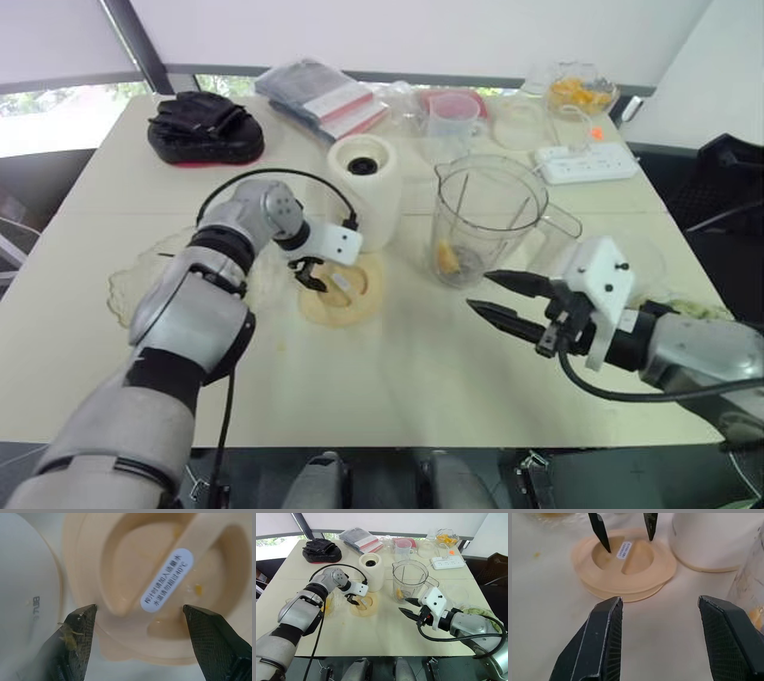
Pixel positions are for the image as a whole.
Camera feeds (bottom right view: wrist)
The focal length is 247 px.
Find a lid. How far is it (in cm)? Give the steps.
Location: (630, 544)
Opposite edges: (580, 577), (671, 553)
Apparent size = sqrt((671 - 580)^2 + (577 - 553)^2) = 94 px
True size: about 12.7 cm
Depth = focal length * true size / apparent size = 247 * 12.7 / 94 = 33.4 cm
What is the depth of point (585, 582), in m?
0.297
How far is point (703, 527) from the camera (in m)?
0.291
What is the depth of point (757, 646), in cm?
6.2
